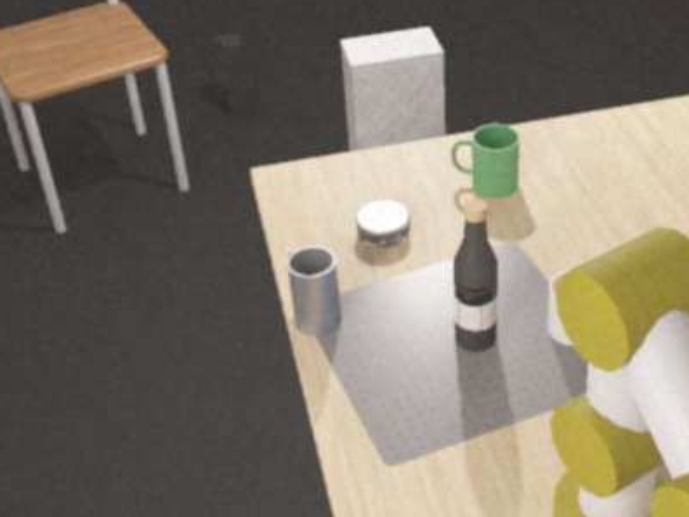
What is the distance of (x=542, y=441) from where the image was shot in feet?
4.67

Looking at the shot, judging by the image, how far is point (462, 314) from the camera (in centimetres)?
152.8

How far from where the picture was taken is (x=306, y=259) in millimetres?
1604

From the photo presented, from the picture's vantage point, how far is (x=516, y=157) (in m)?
1.81

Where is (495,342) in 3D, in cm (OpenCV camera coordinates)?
(21.2, 11.8, 157.2)

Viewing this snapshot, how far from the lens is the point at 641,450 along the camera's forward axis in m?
1.17

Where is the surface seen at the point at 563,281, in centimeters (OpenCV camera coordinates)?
(21.6, 2.3, 110.4)

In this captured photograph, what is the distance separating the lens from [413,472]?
140.3cm

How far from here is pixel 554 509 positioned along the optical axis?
130.3cm

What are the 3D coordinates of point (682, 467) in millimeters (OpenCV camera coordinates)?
(312, 193, 1026)

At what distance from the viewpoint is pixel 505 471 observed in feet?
4.57

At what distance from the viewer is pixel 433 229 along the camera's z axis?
1.79 m

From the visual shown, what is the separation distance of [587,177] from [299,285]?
1.924ft
